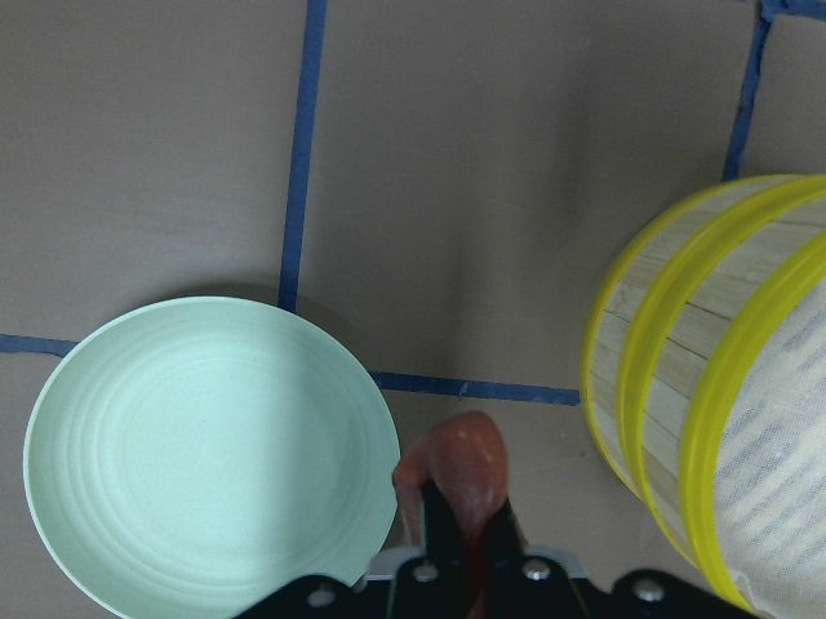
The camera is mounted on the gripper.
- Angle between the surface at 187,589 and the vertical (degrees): 61
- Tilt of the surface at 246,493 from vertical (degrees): 89
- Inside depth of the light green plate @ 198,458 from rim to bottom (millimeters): 21
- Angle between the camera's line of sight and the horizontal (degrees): 79
